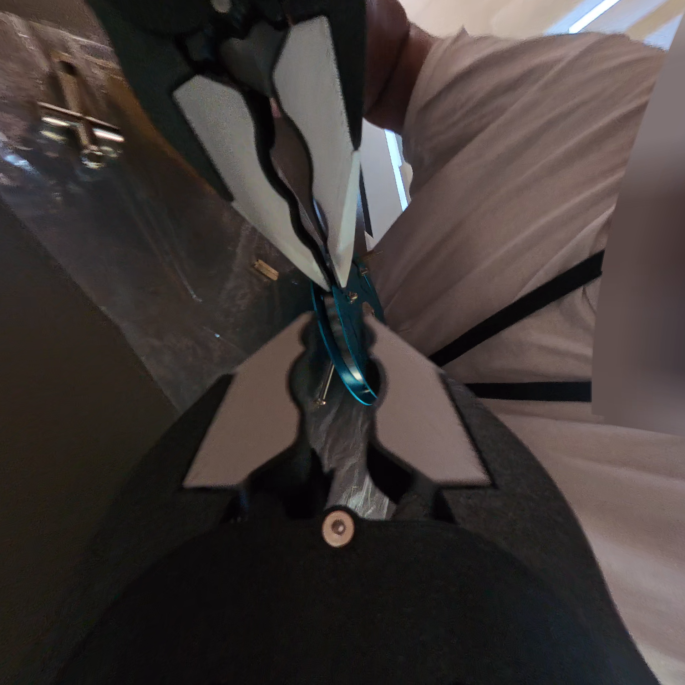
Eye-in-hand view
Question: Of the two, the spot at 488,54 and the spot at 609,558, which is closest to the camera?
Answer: Between the spot at 488,54 and the spot at 609,558, the one closer to the camera is the spot at 609,558.

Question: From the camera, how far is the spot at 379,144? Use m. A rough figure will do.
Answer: Relative to the camera, the spot at 379,144 sits at a depth of 2.39 m.

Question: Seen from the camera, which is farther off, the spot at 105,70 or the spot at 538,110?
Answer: Of the spot at 105,70 and the spot at 538,110, the camera is farther from the spot at 538,110.

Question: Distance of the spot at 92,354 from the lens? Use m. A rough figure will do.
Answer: From where the picture was taken, the spot at 92,354 is about 0.10 m away.

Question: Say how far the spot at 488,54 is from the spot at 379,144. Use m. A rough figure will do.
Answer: Measured in 3D, the distance from the spot at 488,54 to the spot at 379,144 is 2.56 m.

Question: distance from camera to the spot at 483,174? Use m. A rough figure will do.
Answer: Along the camera's viewing axis, the spot at 483,174 is 0.26 m out.

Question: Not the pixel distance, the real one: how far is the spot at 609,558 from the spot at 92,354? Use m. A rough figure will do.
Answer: The segment joining the spot at 609,558 and the spot at 92,354 has a length of 0.30 m.

